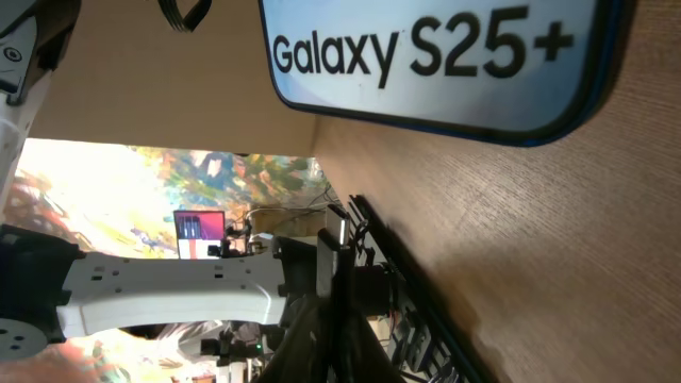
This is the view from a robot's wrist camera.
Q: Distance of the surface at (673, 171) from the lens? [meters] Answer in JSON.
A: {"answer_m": 0.186}
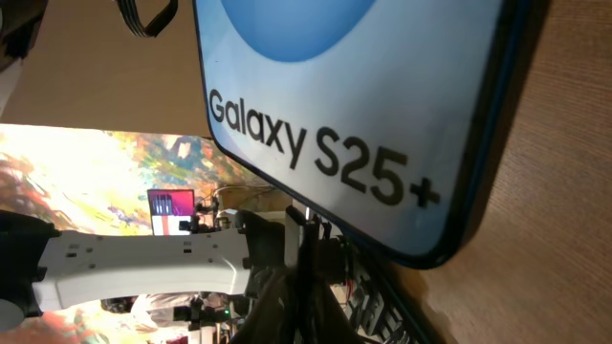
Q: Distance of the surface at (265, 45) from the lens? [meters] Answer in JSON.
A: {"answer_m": 0.061}
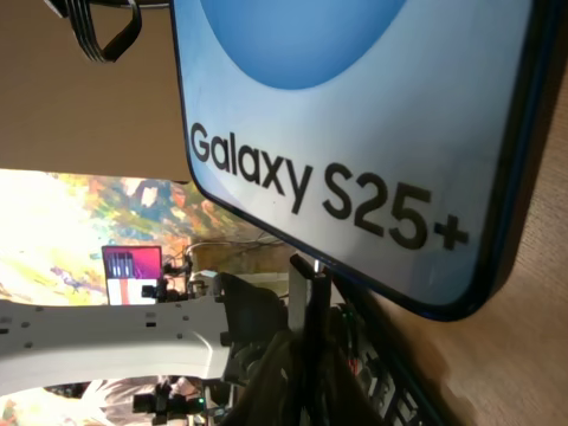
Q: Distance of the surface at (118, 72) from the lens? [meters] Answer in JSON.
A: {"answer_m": 0.728}
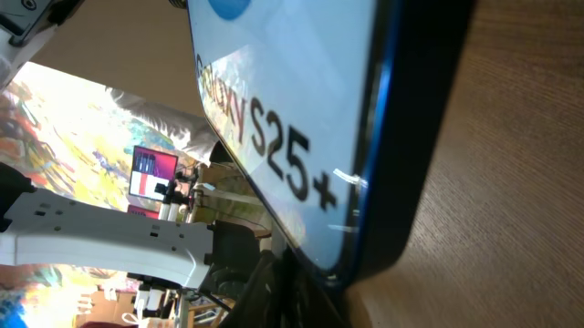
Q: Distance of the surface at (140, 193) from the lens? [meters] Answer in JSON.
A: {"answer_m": 2.428}
